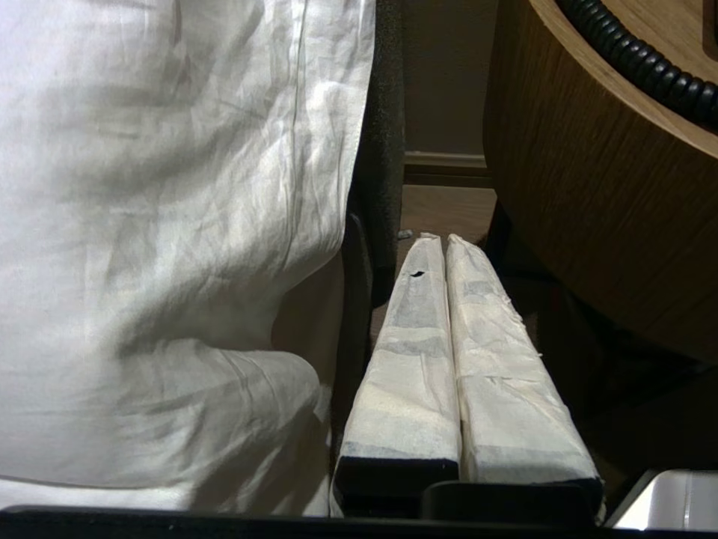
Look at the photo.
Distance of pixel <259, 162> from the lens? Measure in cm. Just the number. 22.8
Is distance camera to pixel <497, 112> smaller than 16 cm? No.
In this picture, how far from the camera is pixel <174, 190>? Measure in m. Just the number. 0.192
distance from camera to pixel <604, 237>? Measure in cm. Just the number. 27.3
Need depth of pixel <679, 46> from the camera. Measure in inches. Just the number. 9.1
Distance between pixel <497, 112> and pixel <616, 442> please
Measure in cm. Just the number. 57.9
